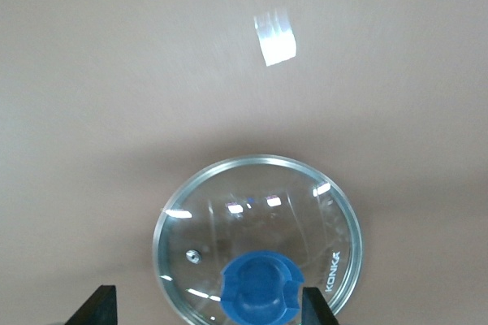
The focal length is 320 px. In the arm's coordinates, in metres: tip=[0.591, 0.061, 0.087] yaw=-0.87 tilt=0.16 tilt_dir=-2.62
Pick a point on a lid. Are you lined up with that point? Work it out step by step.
Lid: at (259, 225)
Spot straight below the gripper: (221, 222)
Gap right in the image ≈ 0.030 m
Gap up in the image ≈ -0.003 m
Image right, in the arm's axes = (cos(yaw), sin(yaw)) = (cos(-0.87), sin(-0.87)) = (0.645, -0.764)
Image up, in the arm's axes = (-sin(yaw), cos(yaw)) = (0.764, 0.645)
Move = gap right × image right + gap up × image up = 0.030 × (0.645, -0.764) + (-0.003) × (0.764, 0.645) = (0.017, -0.025) m
New position = tip + move = (0.591, 0.061) + (0.017, -0.025) = (0.608, 0.036) m
Distance to move = √(0.017² + (-0.025)²) = 0.030 m
Lined up (within 0.02 m)? 0.030 ≥ 0.02, so no
